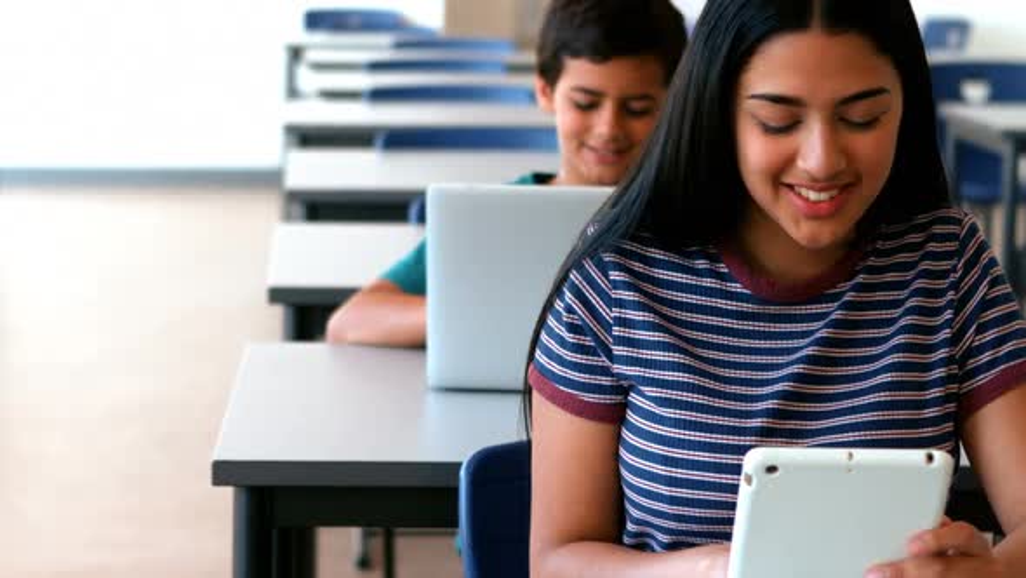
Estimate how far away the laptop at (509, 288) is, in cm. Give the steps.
Edges: (517, 185), (517, 391)
Real size: about 23.3 cm
Apparent size = 391 - 185 = 206 px
Focal length: about 1830 px
Depth = focal length * real size / apparent size = 1830 * 23.3 / 206 = 207.0 cm
